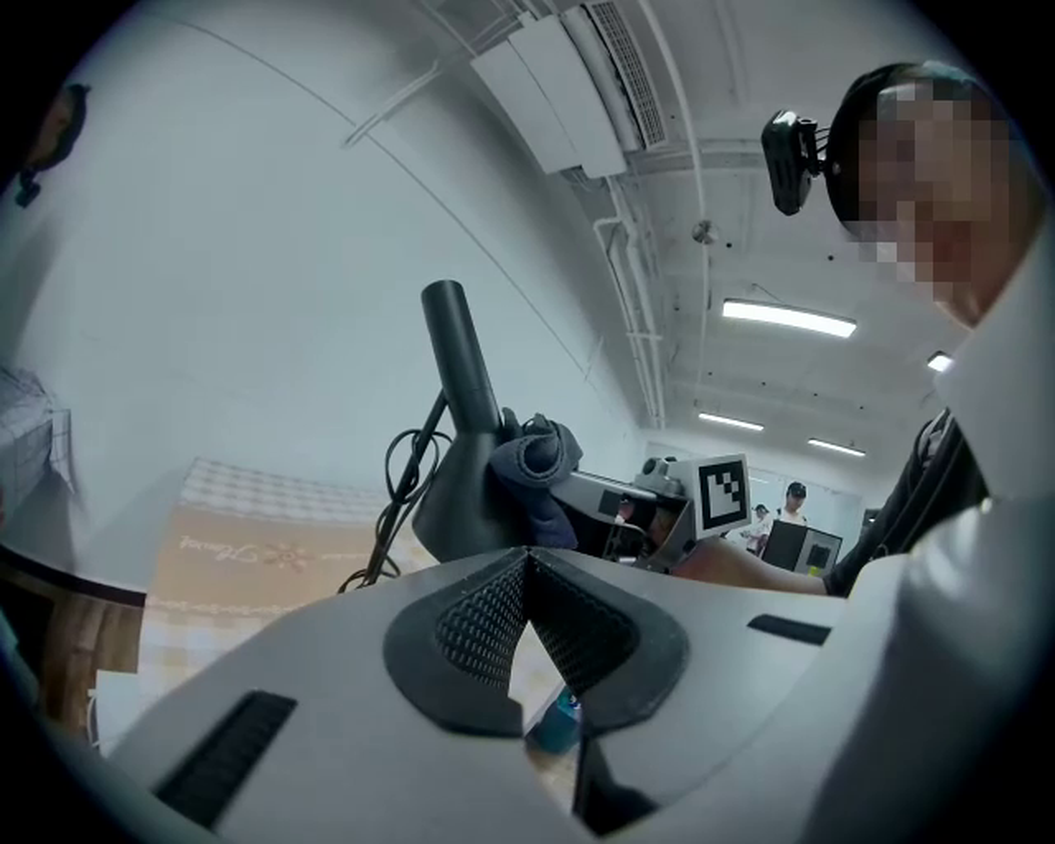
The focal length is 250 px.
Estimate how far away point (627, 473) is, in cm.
496.1
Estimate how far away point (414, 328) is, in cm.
106.5
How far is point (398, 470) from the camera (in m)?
1.119
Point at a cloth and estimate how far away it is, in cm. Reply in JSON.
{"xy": [539, 452], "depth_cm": 19.3}
